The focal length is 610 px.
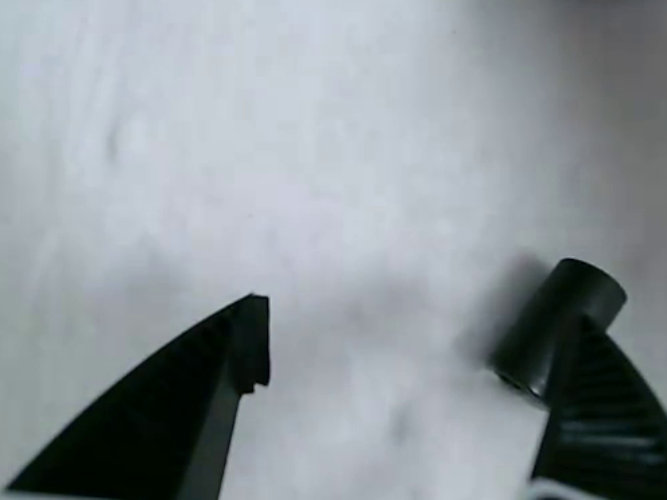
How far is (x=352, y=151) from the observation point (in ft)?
0.575

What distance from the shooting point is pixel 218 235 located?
17.0cm

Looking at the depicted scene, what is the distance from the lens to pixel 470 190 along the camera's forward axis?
0.562 feet

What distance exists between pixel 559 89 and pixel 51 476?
16.1 centimetres

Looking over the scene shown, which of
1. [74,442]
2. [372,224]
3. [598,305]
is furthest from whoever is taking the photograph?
[372,224]

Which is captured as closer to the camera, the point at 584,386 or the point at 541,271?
the point at 584,386

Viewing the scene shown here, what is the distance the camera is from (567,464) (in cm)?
8.7

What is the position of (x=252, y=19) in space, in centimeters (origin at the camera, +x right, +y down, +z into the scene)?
(-2.5, -7.3, 18.8)

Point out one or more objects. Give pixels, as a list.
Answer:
- loose sleeve [558, 325]

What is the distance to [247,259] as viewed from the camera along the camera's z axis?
16.8cm

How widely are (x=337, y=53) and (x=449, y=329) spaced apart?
0.291ft

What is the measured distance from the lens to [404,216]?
17.0 centimetres

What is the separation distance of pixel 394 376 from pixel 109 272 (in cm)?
8.3

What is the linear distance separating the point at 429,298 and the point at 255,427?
0.184 feet

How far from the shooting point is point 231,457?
154mm

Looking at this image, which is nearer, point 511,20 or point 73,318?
point 73,318

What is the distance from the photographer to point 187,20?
0.189 metres

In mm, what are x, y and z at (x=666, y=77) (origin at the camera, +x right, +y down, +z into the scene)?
(95, -50, 179)
